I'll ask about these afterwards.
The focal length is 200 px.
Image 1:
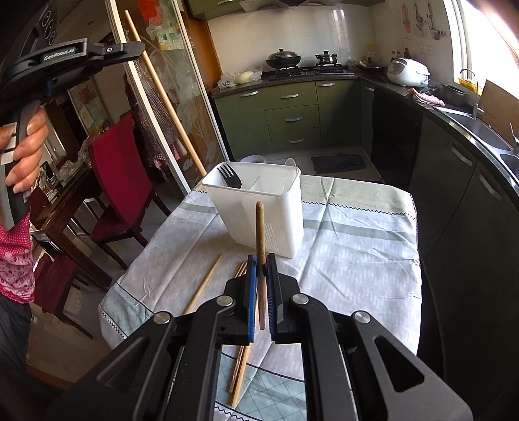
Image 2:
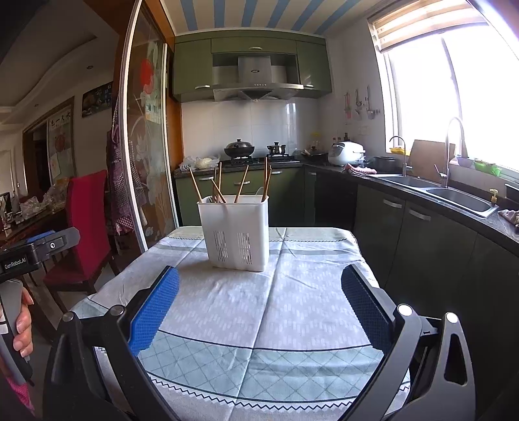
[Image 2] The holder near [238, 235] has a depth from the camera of 15.7 inches.
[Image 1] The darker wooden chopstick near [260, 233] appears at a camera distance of 5.2 inches.
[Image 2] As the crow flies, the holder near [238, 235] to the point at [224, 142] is 81.3 inches.
